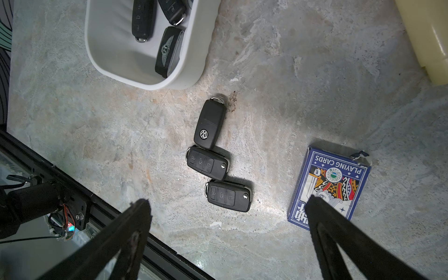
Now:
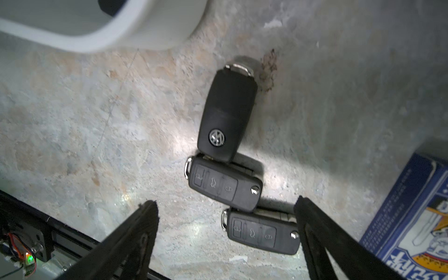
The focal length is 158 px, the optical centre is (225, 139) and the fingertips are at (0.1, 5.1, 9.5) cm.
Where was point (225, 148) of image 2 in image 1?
[208, 140]
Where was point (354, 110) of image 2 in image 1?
[275, 122]
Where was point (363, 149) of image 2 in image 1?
[282, 144]
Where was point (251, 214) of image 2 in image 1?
[221, 182]
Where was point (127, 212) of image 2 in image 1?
[146, 188]
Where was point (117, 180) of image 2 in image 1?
[144, 165]
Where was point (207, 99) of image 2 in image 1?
[200, 114]
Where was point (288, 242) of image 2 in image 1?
[242, 201]
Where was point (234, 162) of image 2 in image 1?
[214, 151]
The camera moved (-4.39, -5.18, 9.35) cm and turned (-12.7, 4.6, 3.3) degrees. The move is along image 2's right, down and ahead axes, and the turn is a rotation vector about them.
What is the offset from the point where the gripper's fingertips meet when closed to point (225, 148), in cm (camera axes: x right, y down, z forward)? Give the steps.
Match in image 1: (208, 140)
Lens distortion: small
With the camera's turn undone = (208, 140) rotated by (12.7, -4.6, -3.3) degrees = (193, 106)
Shift in y = 106 - 148 = -42 px
Pixels from centre = 106 - 139 = -33 px
Depth = (focal length * move down - pixels from centre * move ahead) / shift = (158 * (-5.18) - (-33) * 9.35) / (-42) = (-818.44 - (-308.55)) / (-42) = -509.89 / (-42) = 12.1 cm
Right of the camera = (x - centre x) * depth / focal length = (225 - 225) * 12.1 / 158 = 0.0 cm
Down from the camera = (y - centre y) * depth / focal length = (148 - 139) * 12.1 / 158 = 0.7 cm
From the fingertips = (right, down, depth) - fingertips = (0.0, 0.7, 12.1) - (0.1, 5.1, 9.5) = (-0.1, -4.4, 2.6) cm
Between the fingers? no
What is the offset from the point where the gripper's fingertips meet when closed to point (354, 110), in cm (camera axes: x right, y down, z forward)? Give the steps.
Match in image 1: (275, 122)
Lens distortion: small
With the camera's turn undone = (275, 122) rotated by (12.7, -4.6, -3.3) degrees = (261, 83)
Shift in x = 261 - 354 = -93 px
Pixels from centre = 261 - 225 = 36 px
Depth = (focal length * move right - pixels from centre * move ahead) / shift = (158 * (-4.39) - 36 * 9.35) / (-93) = (-693.62 - 336.6) / (-93) = -1030.22 / (-93) = 11.1 cm
Right of the camera = (x - centre x) * depth / focal length = (354 - 225) * 11.1 / 158 = 9.1 cm
Down from the camera = (y - centre y) * depth / focal length = (110 - 139) * 11.1 / 158 = -2.0 cm
From the fingertips = (right, down, depth) - fingertips = (9.1, -2.0, 11.1) - (0.1, 5.1, 9.5) = (9.0, -7.1, 1.6) cm
Between the fingers? no
